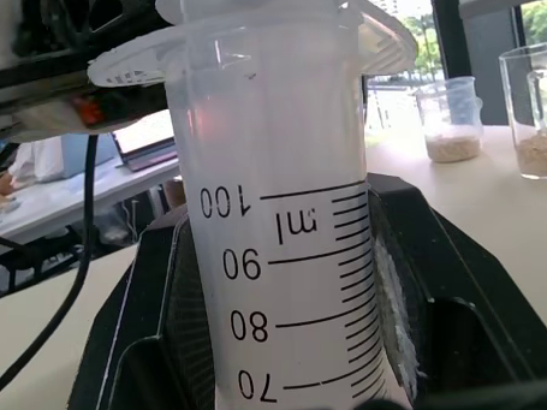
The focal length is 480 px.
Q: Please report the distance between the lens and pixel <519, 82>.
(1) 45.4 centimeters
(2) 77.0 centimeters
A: 1
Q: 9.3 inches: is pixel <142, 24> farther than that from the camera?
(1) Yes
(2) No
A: 2
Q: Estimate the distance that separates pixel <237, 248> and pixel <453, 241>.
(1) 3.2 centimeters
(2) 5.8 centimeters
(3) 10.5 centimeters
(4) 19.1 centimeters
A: 1
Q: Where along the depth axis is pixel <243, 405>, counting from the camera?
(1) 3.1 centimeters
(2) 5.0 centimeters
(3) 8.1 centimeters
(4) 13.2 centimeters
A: 3
